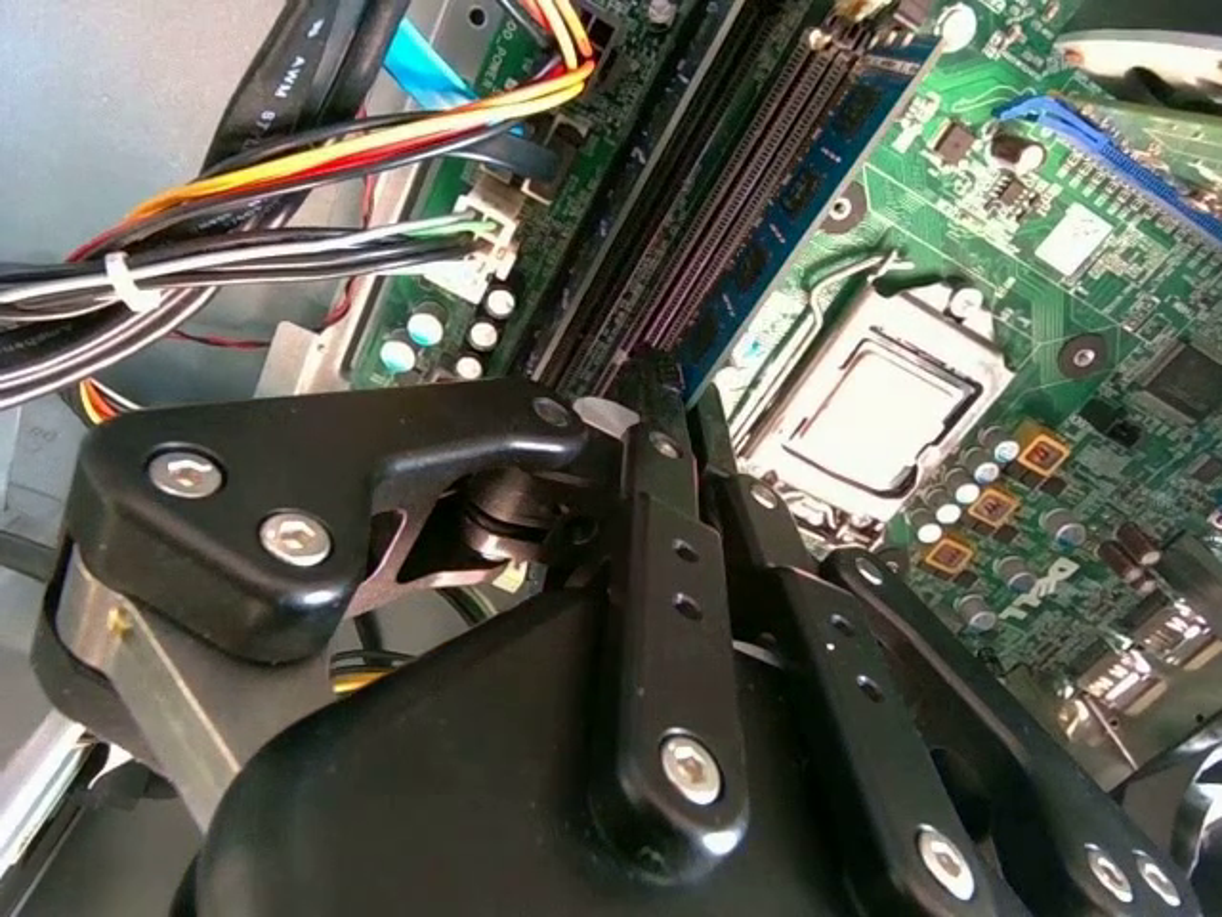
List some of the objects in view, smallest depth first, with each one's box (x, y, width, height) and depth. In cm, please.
1. multicolored wire bundle: [0, 0, 594, 422], 11.4 cm
2. green motherboard: [353, 0, 869, 716], 21.0 cm

